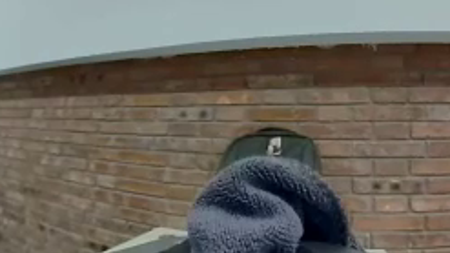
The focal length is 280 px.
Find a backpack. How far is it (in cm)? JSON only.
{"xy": [270, 141], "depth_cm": 84.7}
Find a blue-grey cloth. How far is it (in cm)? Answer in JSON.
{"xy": [263, 206], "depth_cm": 8.8}
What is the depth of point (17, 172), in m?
1.294
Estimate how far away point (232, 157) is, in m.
0.833
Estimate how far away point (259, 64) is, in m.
0.975
